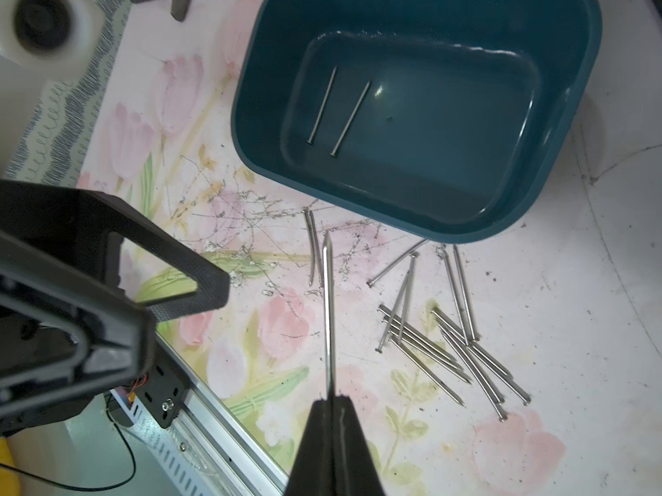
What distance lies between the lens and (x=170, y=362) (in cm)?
37.6

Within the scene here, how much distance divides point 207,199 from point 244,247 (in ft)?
0.264

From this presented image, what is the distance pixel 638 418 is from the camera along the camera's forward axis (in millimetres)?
201

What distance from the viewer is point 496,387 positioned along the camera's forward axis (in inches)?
9.27

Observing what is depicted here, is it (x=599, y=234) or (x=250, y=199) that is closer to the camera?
(x=599, y=234)

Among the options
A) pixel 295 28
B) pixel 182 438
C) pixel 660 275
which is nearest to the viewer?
pixel 660 275

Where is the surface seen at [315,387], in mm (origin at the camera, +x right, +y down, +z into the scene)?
(-15, 132, 299)

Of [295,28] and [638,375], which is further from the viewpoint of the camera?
[295,28]

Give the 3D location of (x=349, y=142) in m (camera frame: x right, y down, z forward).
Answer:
(0.017, -0.095, 0.284)

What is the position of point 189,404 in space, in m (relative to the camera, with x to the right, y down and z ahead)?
(-0.178, 0.183, 0.368)

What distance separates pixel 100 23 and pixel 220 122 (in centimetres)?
24.6

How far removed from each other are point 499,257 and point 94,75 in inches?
24.64

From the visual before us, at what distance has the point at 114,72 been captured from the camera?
1.446ft

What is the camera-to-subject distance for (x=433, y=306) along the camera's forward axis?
0.255 meters

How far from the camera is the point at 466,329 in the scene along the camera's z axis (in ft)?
0.800

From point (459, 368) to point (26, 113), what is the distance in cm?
29.5

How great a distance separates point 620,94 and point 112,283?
0.337m

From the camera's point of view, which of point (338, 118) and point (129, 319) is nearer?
point (129, 319)

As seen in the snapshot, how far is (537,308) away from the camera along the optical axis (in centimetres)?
22.5

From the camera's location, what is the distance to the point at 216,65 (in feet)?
1.172

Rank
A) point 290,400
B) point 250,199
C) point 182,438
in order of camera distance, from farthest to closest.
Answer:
point 182,438
point 250,199
point 290,400

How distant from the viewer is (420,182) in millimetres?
257

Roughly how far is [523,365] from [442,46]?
0.822 feet
